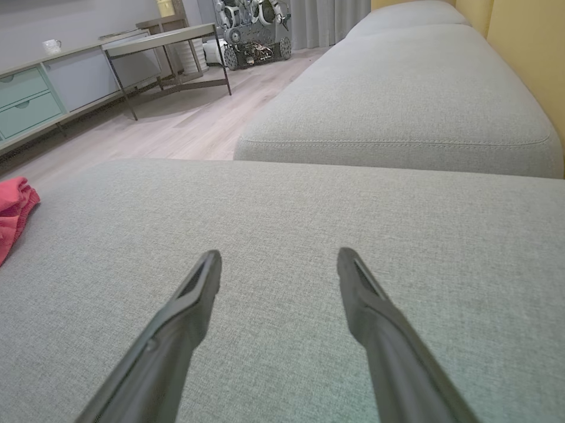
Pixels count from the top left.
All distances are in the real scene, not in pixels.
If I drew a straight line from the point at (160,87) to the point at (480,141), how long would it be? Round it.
289 centimeters.
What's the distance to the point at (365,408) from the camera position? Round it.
13 centimeters.
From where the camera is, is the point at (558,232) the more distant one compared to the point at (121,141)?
No.
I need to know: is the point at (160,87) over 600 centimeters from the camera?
No.
